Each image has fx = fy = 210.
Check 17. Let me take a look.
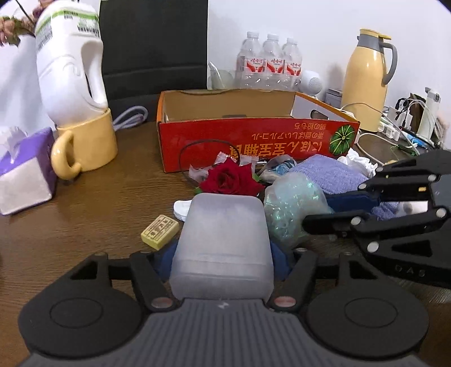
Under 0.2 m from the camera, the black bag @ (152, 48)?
nope
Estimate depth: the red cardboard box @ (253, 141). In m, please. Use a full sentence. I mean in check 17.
The range from the camera to the red cardboard box @ (253, 141) is 0.271 m.
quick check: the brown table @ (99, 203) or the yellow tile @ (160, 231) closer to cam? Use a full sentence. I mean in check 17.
Of the brown table @ (99, 203) and the yellow tile @ (160, 231), the one in front from the camera's view is the yellow tile.
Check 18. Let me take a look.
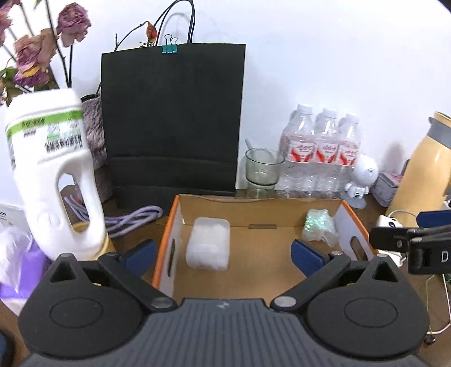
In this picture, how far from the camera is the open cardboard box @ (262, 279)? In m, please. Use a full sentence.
Looking through the camera, the open cardboard box @ (262, 279) is about 0.303 m away.
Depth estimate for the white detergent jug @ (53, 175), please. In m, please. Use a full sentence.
The scene depth at the white detergent jug @ (53, 175) is 0.175 m.
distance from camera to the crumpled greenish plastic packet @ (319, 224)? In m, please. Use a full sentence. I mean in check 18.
The crumpled greenish plastic packet @ (319, 224) appears at a camera distance of 0.342 m.
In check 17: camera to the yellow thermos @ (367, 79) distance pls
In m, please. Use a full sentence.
The yellow thermos @ (367, 79) has a depth from the camera of 0.419 m.
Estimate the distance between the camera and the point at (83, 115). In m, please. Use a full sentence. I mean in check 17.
Along the camera's viewing axis, the point at (83, 115) is 0.229 m out.
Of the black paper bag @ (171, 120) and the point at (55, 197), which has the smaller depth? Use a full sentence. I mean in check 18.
The nearer to the camera, of the black paper bag @ (171, 120) and the point at (55, 197), is the point at (55, 197).
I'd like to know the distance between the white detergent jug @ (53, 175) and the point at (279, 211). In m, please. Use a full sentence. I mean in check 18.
Between the white detergent jug @ (53, 175) and the point at (279, 211), the distance is 0.364 m.
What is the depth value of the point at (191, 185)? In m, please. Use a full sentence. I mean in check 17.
The camera sees the point at (191, 185) at a depth of 0.251 m.
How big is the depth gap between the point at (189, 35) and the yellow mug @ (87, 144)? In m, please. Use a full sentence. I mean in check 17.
Along the optical axis, the point at (189, 35) is offset behind the yellow mug @ (87, 144) by 0.113 m.
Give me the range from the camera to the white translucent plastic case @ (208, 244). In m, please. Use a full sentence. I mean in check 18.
The scene depth at the white translucent plastic case @ (208, 244) is 0.308 m.
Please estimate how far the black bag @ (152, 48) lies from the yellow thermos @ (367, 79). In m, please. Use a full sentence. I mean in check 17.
The straight-line distance between the black bag @ (152, 48) and the yellow thermos @ (367, 79) is 0.549 m.
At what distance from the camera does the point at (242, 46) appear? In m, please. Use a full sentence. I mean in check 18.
The scene depth at the point at (242, 46) is 0.258 m.
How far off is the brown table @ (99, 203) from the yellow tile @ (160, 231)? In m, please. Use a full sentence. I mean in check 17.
Taking depth into account, the yellow tile @ (160, 231) and the brown table @ (99, 203) are 0.102 m apart.
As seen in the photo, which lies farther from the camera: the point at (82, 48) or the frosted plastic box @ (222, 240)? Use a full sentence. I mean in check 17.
Between the point at (82, 48) and the frosted plastic box @ (222, 240), the greater distance from the camera belongs to the point at (82, 48).
